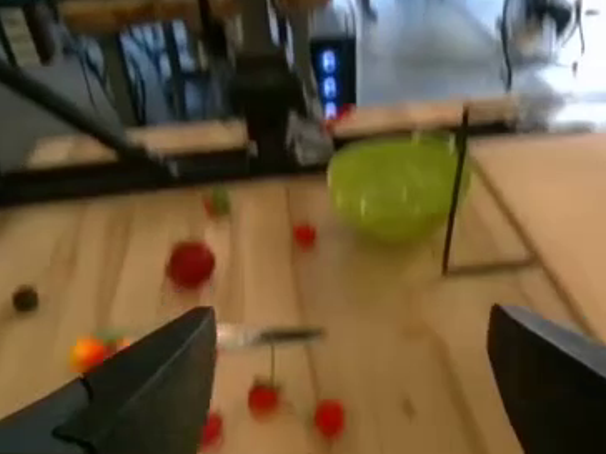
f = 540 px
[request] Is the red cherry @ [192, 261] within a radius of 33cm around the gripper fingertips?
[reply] Nope
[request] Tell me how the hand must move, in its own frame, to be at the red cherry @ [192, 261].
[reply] Left by 13.1cm, down by 14.9cm, forward by 40.0cm
